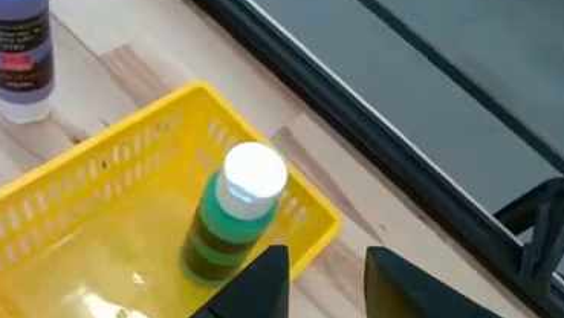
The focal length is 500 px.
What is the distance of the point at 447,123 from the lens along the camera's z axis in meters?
1.766

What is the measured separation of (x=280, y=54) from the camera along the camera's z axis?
36.9 centimetres

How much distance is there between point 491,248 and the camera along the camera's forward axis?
13.37 inches

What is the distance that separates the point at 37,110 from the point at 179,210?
9.9cm

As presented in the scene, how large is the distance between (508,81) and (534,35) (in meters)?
0.419

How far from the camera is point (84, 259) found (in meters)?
0.261

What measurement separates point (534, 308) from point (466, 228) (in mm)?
71

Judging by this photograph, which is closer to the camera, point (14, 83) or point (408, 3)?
point (14, 83)

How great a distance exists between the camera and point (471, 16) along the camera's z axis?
86.46 inches

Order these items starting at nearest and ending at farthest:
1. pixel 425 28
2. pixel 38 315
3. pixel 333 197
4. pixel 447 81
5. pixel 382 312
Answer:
pixel 382 312 → pixel 38 315 → pixel 333 197 → pixel 447 81 → pixel 425 28

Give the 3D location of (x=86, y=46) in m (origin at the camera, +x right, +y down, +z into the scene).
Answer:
(-0.132, -0.076, 0.338)

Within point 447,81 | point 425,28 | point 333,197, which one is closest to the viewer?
point 333,197

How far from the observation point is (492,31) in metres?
2.192

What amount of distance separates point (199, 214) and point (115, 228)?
2.76 inches

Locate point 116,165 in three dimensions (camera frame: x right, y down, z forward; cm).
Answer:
(-8.6, 0.4, 26.0)

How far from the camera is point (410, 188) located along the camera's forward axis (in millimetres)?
358

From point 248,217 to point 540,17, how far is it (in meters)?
2.596

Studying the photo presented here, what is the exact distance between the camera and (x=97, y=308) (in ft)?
0.820

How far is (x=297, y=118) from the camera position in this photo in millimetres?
365

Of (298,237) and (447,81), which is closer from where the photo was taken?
(298,237)

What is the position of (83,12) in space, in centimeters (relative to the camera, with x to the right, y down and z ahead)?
(-14.0, -10.2, 35.3)

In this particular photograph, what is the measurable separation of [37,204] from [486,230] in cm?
28.7

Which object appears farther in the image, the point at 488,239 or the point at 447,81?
the point at 447,81
